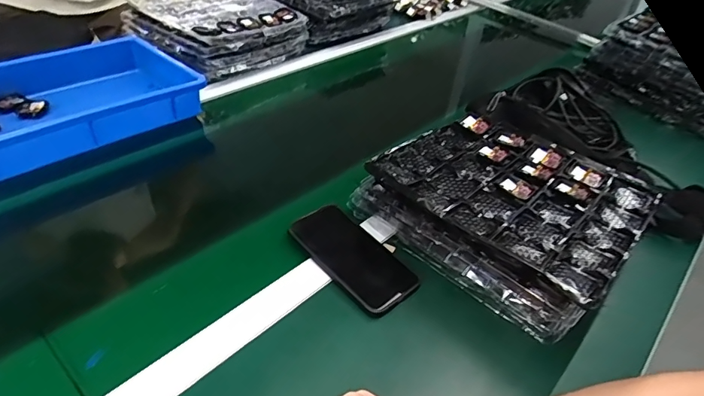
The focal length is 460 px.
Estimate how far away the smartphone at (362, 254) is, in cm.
53.0
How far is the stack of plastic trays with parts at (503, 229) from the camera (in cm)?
57.1
